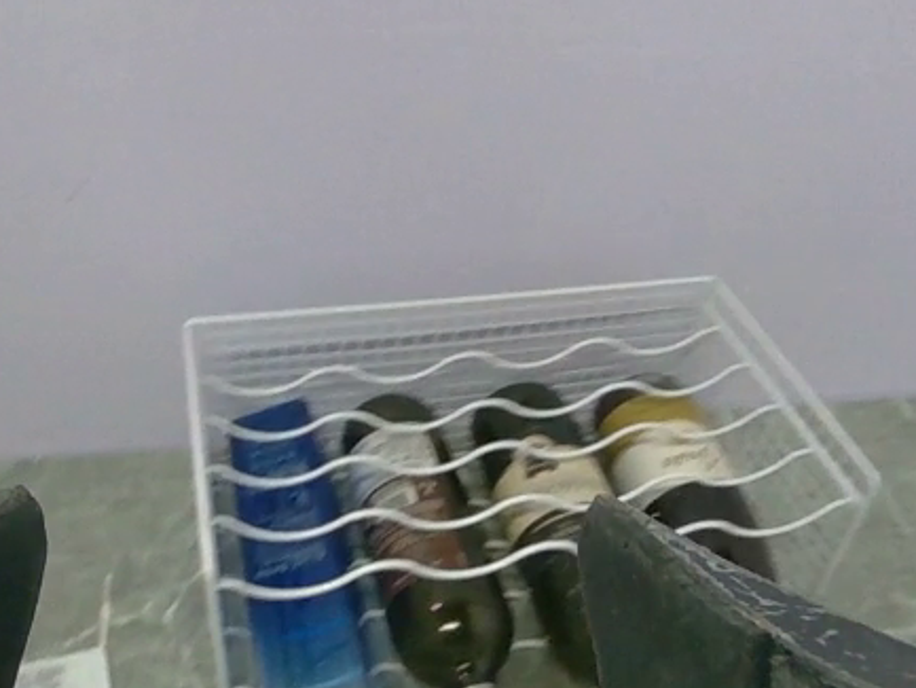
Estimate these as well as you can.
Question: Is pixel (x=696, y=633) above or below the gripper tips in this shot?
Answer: Below.

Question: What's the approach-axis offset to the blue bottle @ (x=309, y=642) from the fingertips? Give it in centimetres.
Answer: 13.3 centimetres.

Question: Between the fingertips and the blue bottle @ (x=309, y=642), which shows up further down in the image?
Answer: The blue bottle @ (x=309, y=642).

